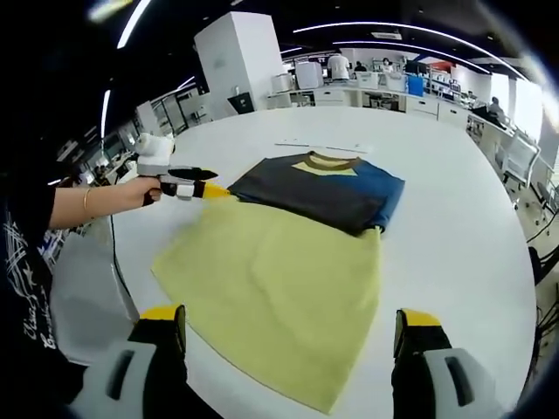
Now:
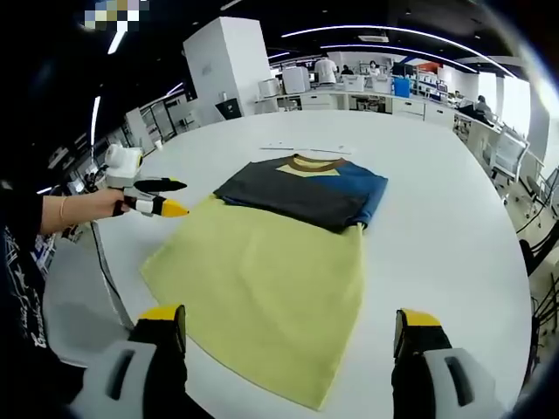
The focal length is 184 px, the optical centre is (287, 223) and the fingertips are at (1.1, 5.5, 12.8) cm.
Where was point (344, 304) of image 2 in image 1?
[360, 309]
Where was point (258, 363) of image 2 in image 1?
[270, 365]
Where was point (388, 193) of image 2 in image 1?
[405, 195]
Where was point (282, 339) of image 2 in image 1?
[295, 342]
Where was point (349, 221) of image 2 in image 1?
[367, 224]
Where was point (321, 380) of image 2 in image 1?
[332, 384]
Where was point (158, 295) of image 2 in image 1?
[170, 292]
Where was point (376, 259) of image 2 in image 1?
[392, 264]
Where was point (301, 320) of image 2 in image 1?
[316, 324]
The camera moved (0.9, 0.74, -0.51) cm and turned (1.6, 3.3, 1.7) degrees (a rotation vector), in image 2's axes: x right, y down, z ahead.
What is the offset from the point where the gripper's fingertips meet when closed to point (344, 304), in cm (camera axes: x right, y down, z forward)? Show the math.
Same point in image 1: (360, 309)
Lens distortion: too large to triangulate
Depth ≈ 18.0 cm
Right of the camera ≈ 6.2 cm
Down from the camera ≈ 8.7 cm
From the fingertips = (right, down, depth) − fingertips = (6.2, 8.7, 18.0) − (1.1, 5.5, 12.8) = (5.1, 3.2, 5.2) cm
Between the fingers? no
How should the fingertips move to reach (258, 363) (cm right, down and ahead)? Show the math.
Same point in image 1: (270, 365)
Lens distortion: too large to triangulate
Depth ≈ 14.7 cm
Right of the camera ≈ -3.0 cm
Down from the camera ≈ 14.3 cm
From the fingertips = (right, down, depth) − fingertips = (-3.0, 14.3, 14.7) − (1.1, 5.5, 12.8) = (-4.1, 8.8, 1.9) cm
Between the fingers? no
